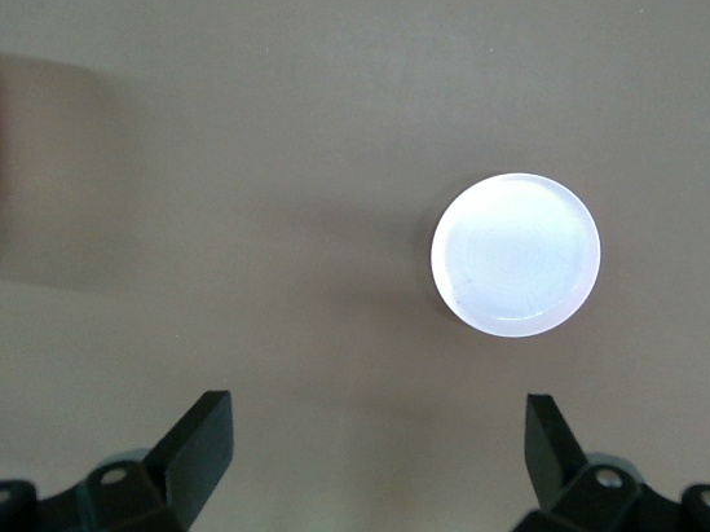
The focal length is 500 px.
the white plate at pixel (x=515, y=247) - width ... 18.6 cm
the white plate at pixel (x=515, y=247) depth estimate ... 56.3 cm
